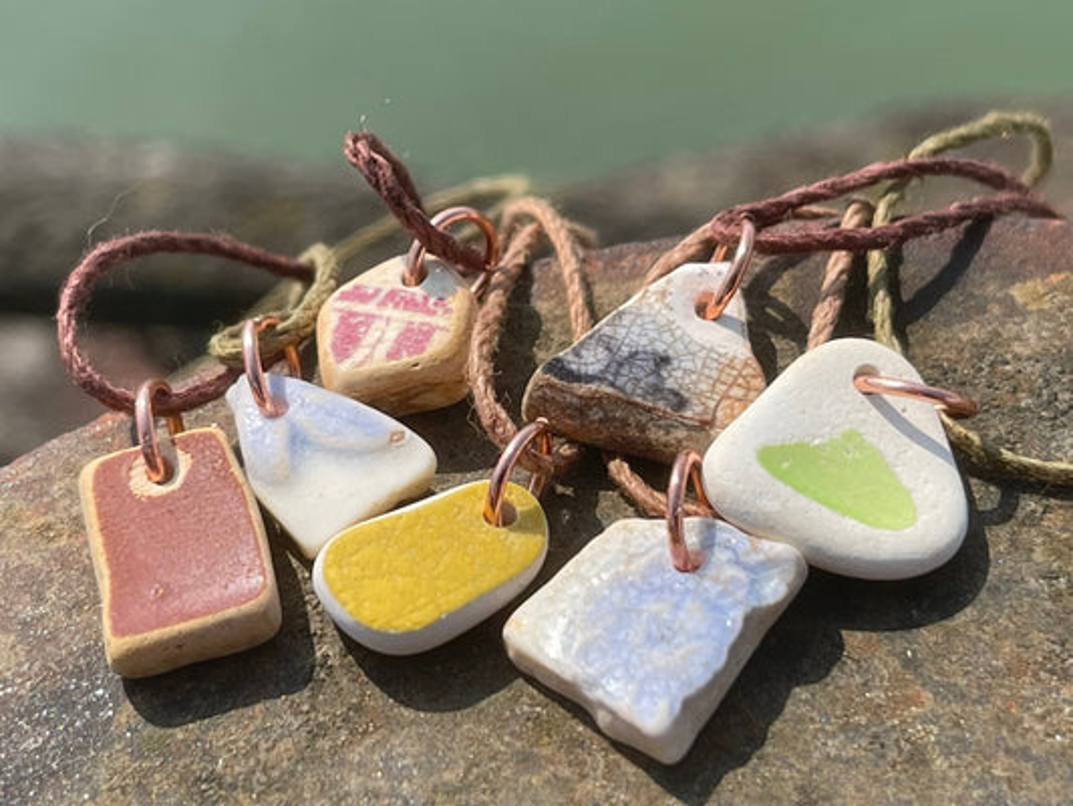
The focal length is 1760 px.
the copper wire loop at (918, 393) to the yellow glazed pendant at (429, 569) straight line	0.046 metres
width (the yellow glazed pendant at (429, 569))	0.012 metres
